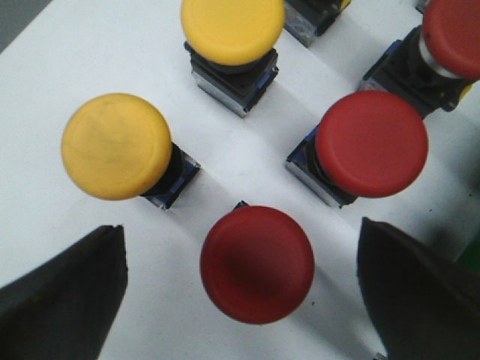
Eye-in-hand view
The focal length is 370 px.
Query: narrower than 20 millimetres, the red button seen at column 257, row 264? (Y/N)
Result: N
